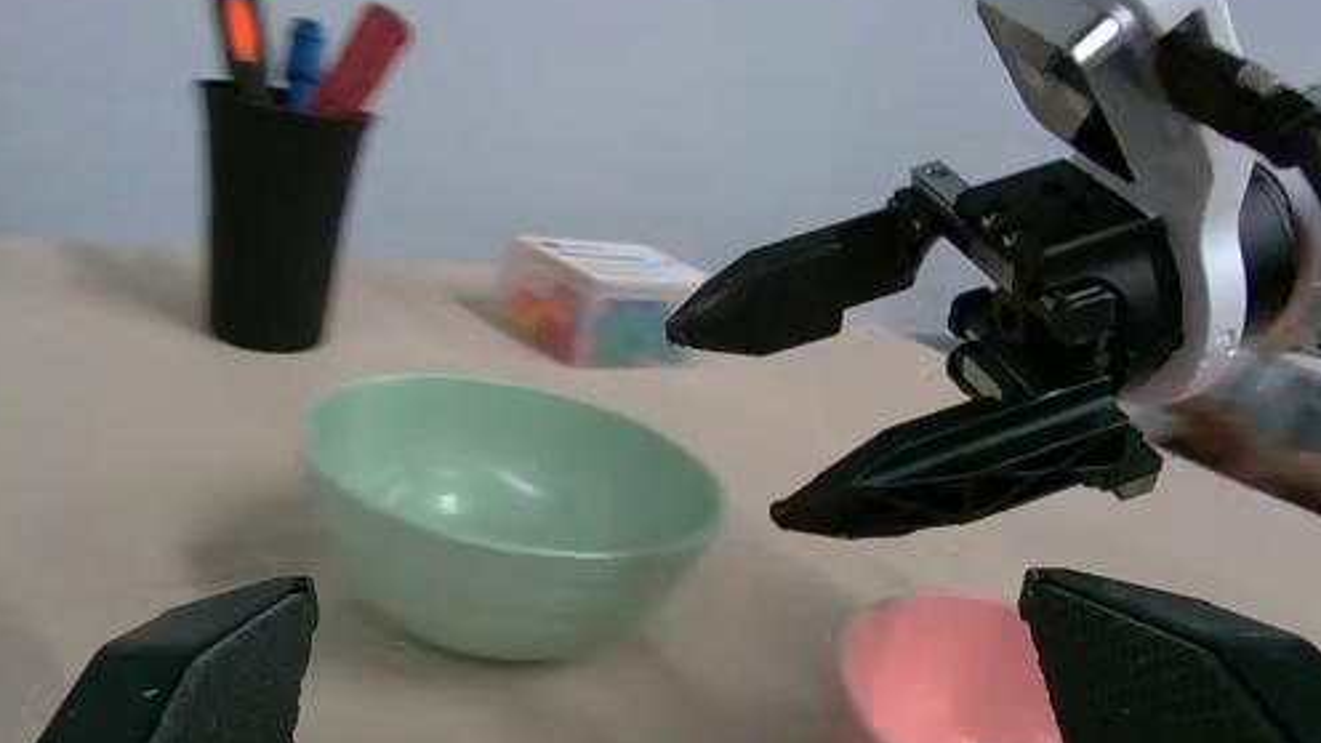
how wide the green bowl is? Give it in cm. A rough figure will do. Approximately 11cm
